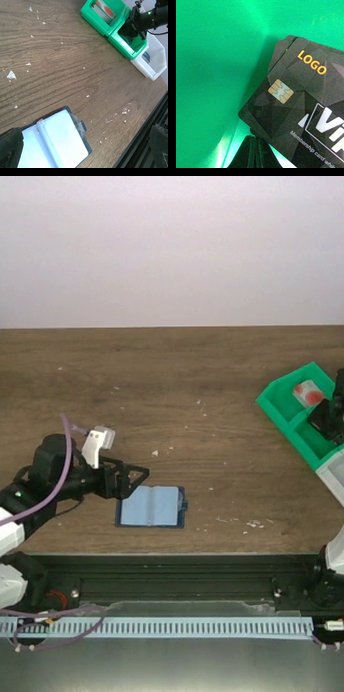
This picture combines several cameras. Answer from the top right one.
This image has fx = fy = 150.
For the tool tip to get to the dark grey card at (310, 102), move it 3 cm to the right, 3 cm up and 1 cm back.
